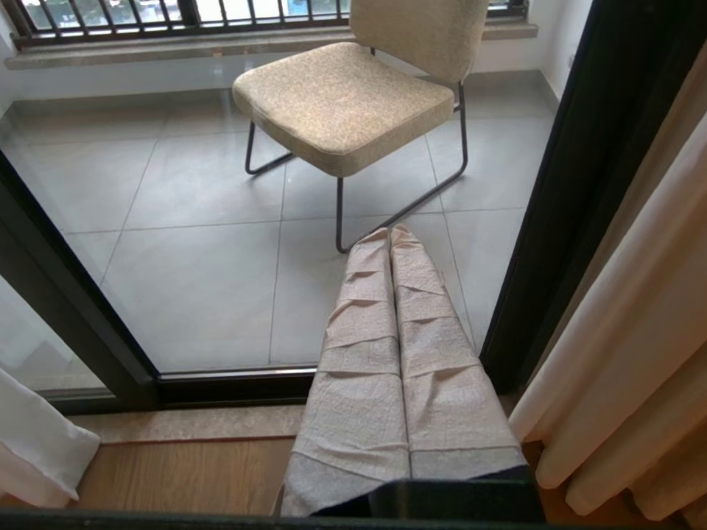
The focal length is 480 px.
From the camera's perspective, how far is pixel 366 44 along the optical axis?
1414mm

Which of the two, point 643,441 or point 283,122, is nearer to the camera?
point 643,441

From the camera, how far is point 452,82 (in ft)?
4.096

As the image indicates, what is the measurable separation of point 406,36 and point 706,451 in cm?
112.8

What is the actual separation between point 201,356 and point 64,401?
344 millimetres

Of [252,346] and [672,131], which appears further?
[252,346]

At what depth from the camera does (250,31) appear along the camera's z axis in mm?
1575

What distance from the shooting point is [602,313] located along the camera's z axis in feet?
2.029

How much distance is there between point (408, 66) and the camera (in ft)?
4.390

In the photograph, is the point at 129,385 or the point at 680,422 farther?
the point at 129,385

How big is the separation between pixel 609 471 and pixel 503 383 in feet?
0.984

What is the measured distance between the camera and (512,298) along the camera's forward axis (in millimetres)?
878

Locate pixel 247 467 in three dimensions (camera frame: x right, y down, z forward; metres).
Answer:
(-0.236, 0.460, 1.070)

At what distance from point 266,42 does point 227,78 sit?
0.196 meters

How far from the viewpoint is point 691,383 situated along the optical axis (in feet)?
2.053

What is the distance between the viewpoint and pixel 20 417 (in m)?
0.856

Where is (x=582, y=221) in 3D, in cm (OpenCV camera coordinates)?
(36.5, -6.6, 75.9)
